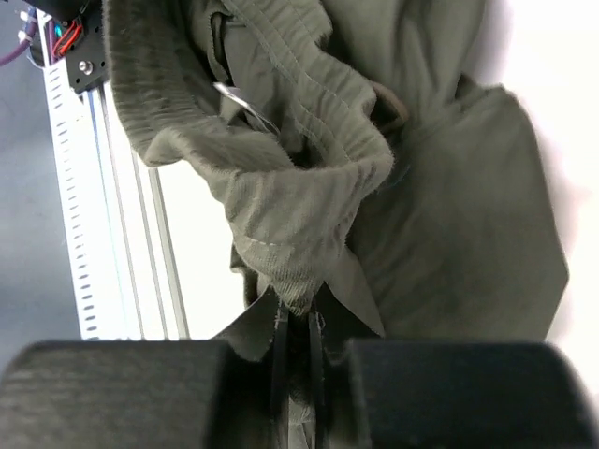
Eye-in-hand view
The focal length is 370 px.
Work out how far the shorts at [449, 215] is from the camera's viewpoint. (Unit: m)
Depth: 0.190m.

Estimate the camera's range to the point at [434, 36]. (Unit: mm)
The camera is 207mm from the point at [434, 36].

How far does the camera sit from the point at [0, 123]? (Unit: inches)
The camera is 18.0in from the point at [0, 123].

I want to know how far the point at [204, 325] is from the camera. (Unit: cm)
Looks like 32.1cm.

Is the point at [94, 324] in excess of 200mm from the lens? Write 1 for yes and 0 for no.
1

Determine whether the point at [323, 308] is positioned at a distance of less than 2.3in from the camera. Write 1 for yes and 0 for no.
0

